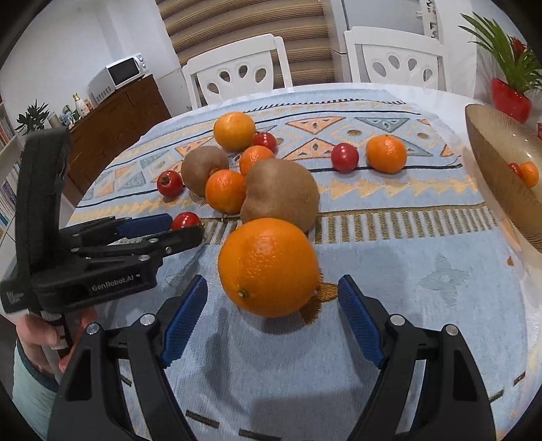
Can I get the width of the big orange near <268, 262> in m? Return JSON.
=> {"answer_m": 0.052}
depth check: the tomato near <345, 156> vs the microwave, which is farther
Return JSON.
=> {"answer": "microwave"}
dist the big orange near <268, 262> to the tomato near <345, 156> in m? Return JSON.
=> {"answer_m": 0.140}
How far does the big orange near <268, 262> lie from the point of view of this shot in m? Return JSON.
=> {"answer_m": 0.096}
